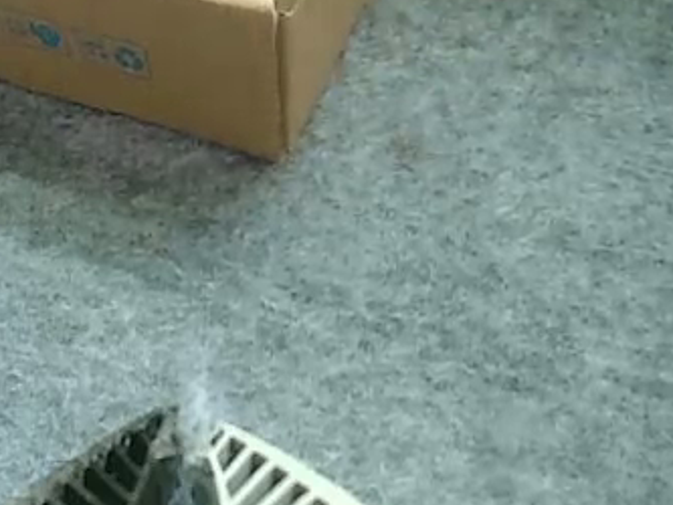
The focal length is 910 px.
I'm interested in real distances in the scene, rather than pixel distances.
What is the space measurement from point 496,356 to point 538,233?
0.035 meters

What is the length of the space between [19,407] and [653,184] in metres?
0.159

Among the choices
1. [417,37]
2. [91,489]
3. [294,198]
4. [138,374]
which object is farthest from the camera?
[417,37]

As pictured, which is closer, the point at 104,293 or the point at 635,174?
the point at 104,293

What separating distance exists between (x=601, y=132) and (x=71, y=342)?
141mm

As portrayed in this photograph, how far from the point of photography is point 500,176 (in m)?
0.233

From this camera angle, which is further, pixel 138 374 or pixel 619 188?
pixel 619 188

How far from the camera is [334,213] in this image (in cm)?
22.6

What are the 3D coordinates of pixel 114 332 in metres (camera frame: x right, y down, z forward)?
(-0.051, 0.018, 0.205)

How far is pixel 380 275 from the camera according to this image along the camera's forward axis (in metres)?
0.217

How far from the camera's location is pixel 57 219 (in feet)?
0.724

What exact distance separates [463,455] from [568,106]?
0.100m

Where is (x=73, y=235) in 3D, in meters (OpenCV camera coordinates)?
(-0.064, -0.004, 0.218)

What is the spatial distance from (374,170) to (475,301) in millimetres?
43

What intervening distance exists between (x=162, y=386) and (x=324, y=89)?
0.307ft

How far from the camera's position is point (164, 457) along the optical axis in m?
0.127

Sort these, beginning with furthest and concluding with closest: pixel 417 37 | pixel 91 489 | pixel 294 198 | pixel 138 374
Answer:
pixel 417 37 → pixel 294 198 → pixel 138 374 → pixel 91 489

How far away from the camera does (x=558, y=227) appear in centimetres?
22.6

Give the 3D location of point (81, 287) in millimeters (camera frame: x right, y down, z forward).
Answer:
(-60, 8, 211)

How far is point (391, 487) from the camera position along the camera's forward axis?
19.0 centimetres

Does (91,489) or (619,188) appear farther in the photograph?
(619,188)

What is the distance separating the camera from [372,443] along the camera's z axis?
195 millimetres

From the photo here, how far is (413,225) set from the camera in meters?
0.225
